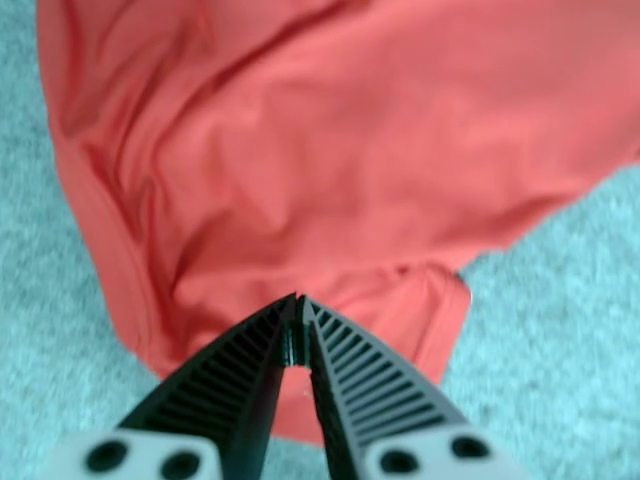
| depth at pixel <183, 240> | 213 millimetres |
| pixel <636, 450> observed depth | 254 millimetres |
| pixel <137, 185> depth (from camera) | 205 millimetres |
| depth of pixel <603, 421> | 250 millimetres |
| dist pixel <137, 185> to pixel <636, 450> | 303 millimetres |
